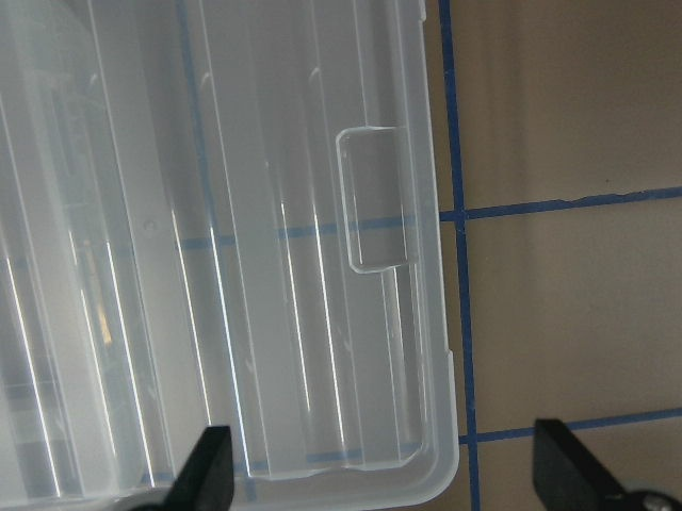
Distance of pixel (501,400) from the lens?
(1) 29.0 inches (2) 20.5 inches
(2) 20.5 inches
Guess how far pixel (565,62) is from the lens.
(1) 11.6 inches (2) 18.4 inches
(2) 18.4 inches
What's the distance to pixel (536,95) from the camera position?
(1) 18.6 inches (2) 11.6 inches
(1) 18.6 inches
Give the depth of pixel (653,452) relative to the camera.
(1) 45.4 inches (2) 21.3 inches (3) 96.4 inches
(2) 21.3 inches
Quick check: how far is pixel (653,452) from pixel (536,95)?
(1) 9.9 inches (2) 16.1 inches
(2) 16.1 inches
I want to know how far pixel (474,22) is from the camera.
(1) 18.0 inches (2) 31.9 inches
(1) 18.0 inches
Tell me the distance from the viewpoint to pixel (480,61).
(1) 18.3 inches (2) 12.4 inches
(1) 18.3 inches
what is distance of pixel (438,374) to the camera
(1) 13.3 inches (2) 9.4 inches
(1) 13.3 inches
